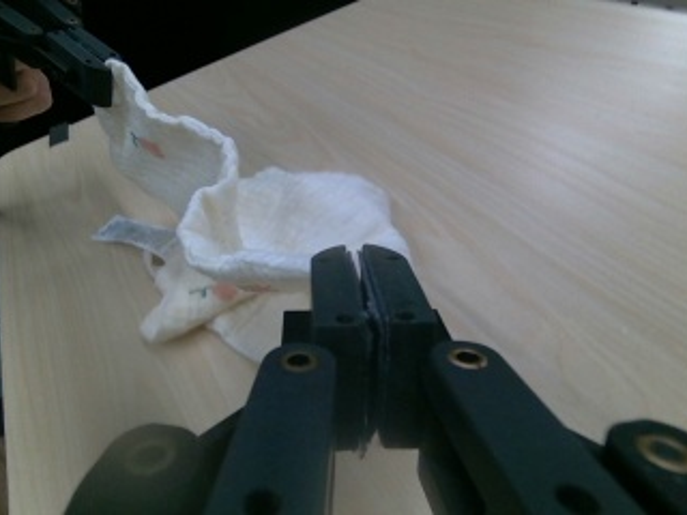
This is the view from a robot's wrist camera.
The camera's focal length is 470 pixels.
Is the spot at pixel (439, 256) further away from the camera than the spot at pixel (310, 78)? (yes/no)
No.
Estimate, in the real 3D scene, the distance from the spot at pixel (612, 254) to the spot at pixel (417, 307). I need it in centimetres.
21.4
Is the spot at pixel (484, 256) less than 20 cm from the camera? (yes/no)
No.
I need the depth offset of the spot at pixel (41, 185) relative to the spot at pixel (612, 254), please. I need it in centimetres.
15.8
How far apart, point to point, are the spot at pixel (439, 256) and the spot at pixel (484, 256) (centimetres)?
2.4
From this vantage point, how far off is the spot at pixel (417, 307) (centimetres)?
8.0
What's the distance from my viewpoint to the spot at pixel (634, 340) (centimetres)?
21.6
